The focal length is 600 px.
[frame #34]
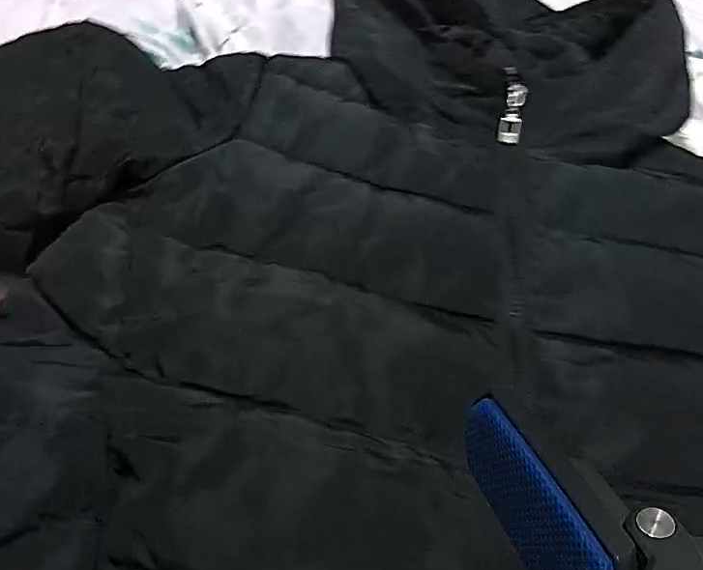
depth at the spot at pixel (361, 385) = 23.7 centimetres
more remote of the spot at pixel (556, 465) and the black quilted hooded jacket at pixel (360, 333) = the black quilted hooded jacket at pixel (360, 333)
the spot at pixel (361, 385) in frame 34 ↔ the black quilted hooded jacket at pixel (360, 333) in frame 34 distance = 2.6 centimetres
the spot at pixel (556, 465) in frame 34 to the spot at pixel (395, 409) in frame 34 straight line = 13.9 centimetres
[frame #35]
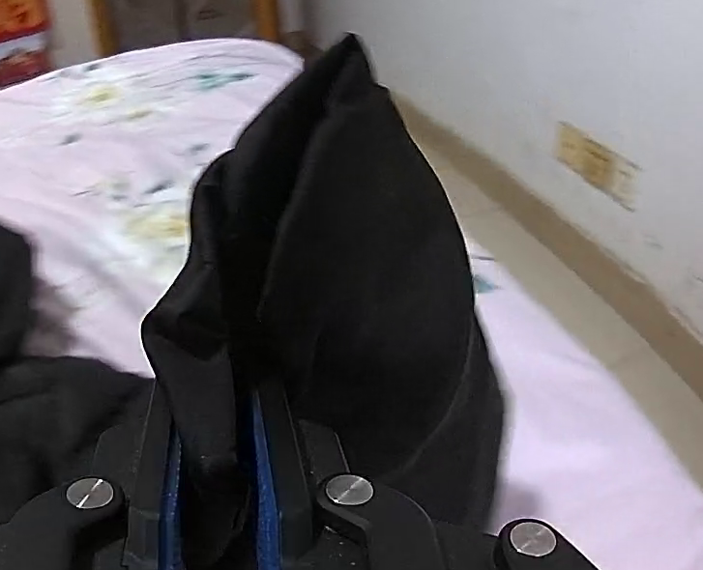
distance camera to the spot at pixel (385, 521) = 7.8 centimetres
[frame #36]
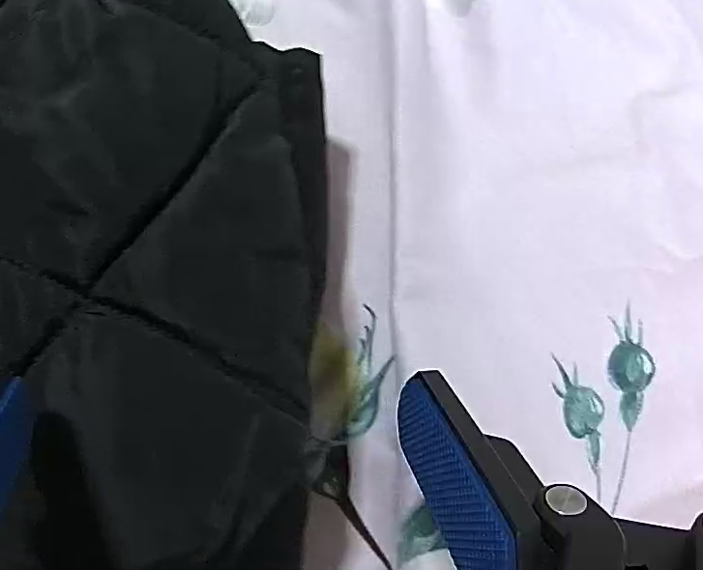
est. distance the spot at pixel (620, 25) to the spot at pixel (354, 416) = 21.7 centimetres
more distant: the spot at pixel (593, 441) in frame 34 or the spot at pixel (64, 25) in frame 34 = the spot at pixel (64, 25) in frame 34
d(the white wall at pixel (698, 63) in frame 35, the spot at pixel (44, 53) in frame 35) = 250.0 centimetres
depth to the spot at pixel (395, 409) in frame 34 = 23.2 centimetres
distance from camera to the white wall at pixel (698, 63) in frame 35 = 82.9 centimetres
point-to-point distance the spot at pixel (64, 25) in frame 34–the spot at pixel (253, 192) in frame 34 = 16.8 centimetres
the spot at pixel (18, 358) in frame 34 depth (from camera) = 21.1 centimetres
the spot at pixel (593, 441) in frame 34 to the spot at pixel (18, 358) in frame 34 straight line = 23.7 centimetres
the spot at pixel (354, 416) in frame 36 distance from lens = 20.0 centimetres
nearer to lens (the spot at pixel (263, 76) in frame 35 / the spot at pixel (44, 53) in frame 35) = the spot at pixel (263, 76) in frame 35
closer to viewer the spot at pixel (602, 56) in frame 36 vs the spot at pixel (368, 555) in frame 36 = the spot at pixel (368, 555) in frame 36
